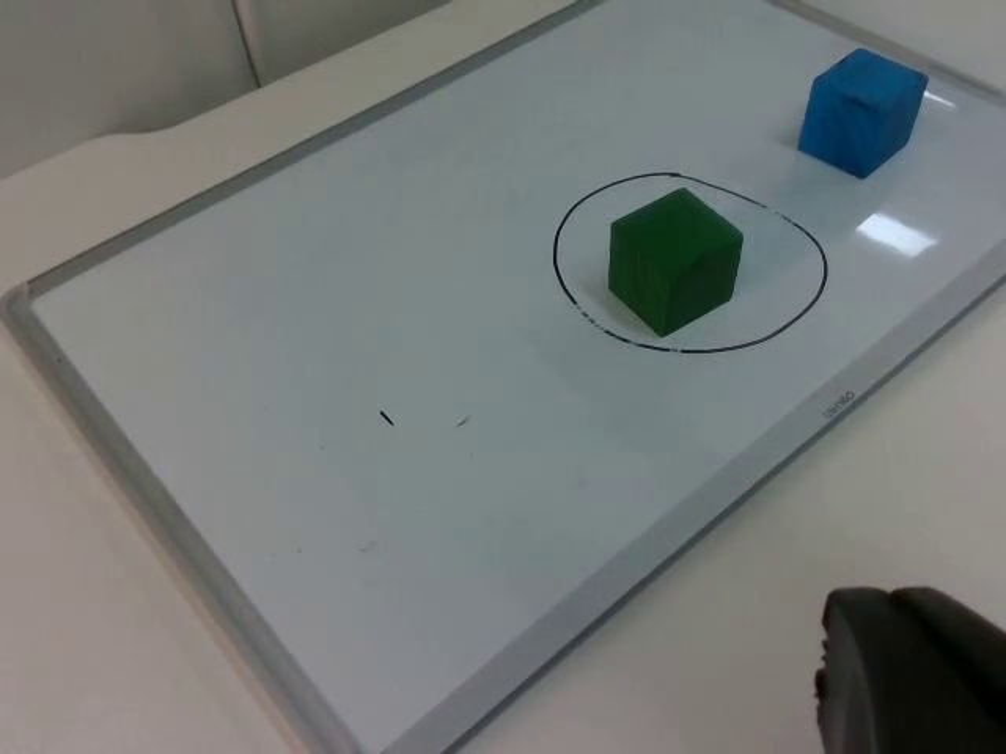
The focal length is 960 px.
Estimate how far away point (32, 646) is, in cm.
43.3
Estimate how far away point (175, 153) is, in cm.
68.2
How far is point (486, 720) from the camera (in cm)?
39.6
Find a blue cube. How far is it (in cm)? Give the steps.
Position in the image: (865, 102)
Edges: (811, 92), (911, 134)
Span in the image = √((911 − 811)² + (134 − 92)²) = 108 px
True span ≈ 7.0 cm
Distance = focal length × true span ÷ span in the image = 960 × 7.0 ÷ 108 = 62.2 cm
